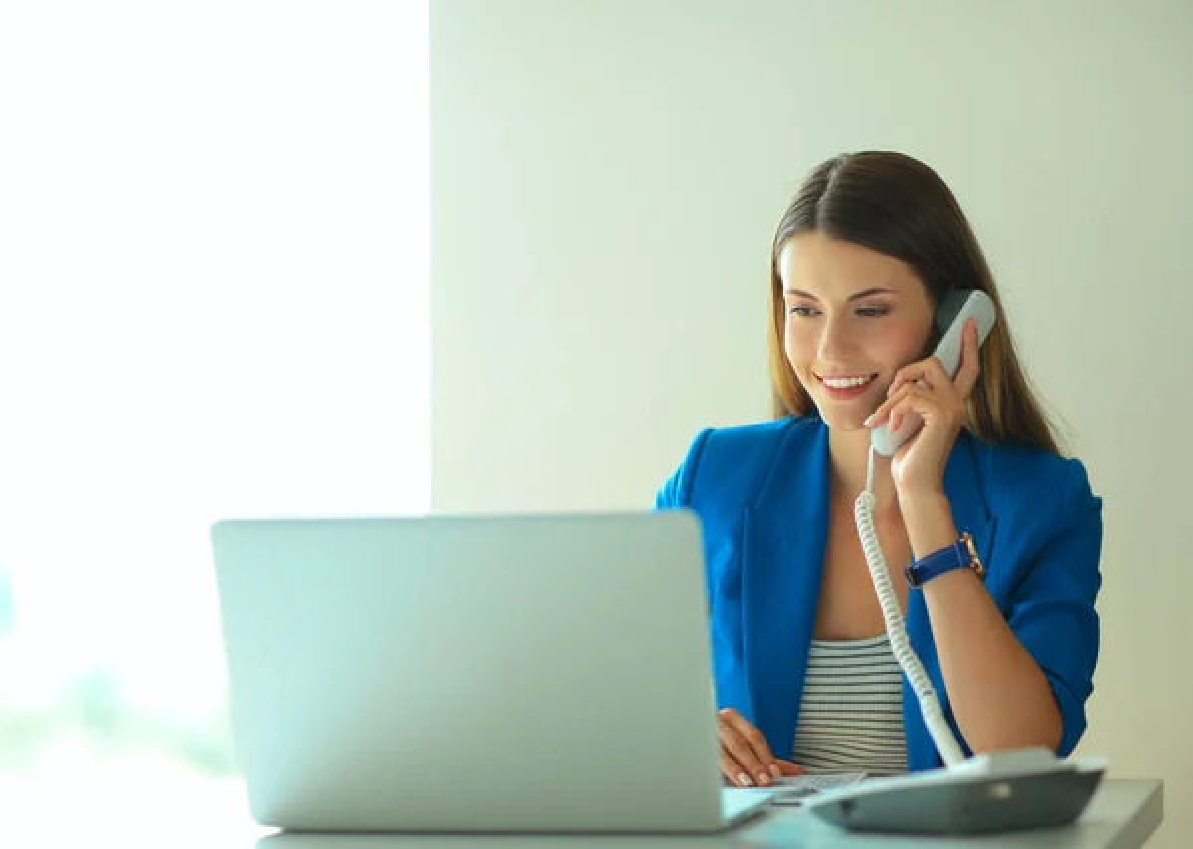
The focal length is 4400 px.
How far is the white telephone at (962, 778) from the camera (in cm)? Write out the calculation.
Opposite edges: (980, 289), (891, 834)
True span parallel to the image plane ≈ 38.6 cm
Span in the image = √((980 - 891)² + (834 - 289)²) = 552 px
Depth = focal length · true span / span in the image = 4400 · 38.6 / 552 = 307.7 cm
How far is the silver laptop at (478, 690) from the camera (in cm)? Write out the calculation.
Opposite edges: (227, 680), (711, 669)
True span parallel to the image plane ≈ 33.4 cm
Span in the image = √((711 - 227)² + (680 - 669)²) = 484 px
Depth = focal length · true span / span in the image = 4400 · 33.4 / 484 = 303.6 cm
